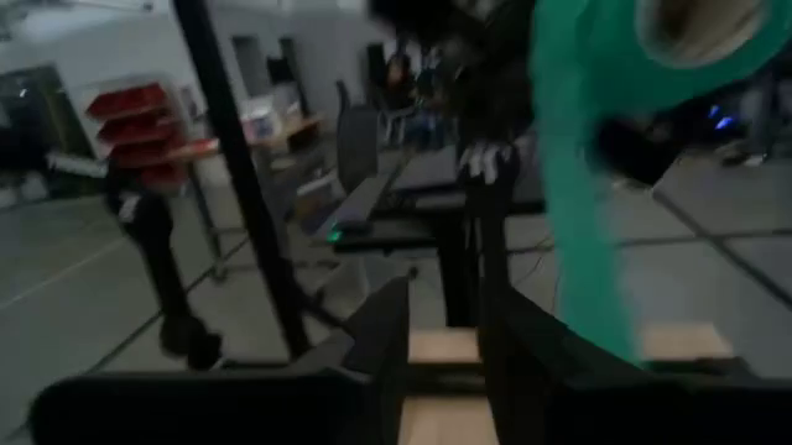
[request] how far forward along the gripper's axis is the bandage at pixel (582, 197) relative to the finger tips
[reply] 1.4 in
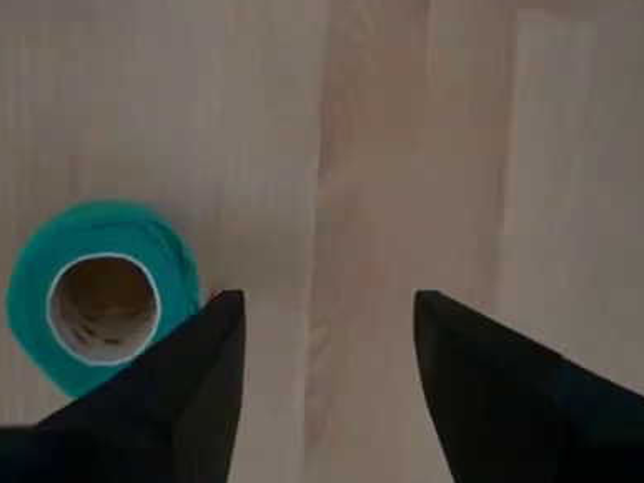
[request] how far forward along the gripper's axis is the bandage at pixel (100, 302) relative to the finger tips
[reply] 2.4 in
